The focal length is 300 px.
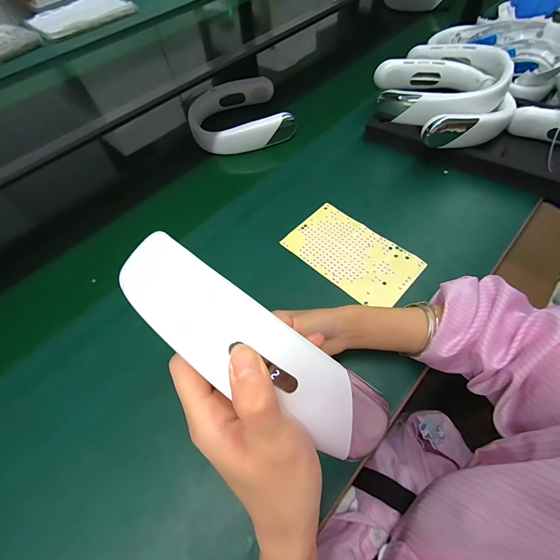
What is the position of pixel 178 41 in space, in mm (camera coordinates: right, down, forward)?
(-501, -1175, 1456)

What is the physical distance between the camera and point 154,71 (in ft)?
4.83

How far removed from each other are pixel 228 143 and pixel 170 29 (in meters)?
1.21

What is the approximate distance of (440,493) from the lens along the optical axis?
266 millimetres

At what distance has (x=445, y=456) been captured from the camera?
444mm

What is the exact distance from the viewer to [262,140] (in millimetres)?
593

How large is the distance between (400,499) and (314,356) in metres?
0.32

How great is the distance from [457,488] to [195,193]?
0.57 meters

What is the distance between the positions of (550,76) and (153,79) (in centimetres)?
160.1

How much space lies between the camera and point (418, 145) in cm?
52.9

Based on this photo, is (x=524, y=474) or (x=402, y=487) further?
(x=402, y=487)

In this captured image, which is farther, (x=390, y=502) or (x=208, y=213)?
(x=208, y=213)

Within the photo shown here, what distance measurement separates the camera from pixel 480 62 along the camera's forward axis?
0.55 m

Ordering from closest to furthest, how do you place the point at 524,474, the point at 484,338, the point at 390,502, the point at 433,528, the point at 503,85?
1. the point at 524,474
2. the point at 433,528
3. the point at 484,338
4. the point at 390,502
5. the point at 503,85

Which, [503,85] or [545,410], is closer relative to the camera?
[545,410]

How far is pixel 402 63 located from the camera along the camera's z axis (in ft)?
1.83

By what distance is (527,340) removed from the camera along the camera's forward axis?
0.971 ft

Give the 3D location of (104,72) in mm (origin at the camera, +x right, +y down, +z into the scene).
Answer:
(-792, -937, 1334)

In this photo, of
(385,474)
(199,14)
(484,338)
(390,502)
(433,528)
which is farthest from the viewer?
(199,14)

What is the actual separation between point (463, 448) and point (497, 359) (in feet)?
0.92

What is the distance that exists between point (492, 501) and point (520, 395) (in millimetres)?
111

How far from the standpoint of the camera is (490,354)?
0.29 metres

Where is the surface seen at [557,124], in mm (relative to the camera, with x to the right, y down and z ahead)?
(465, -260, 494)
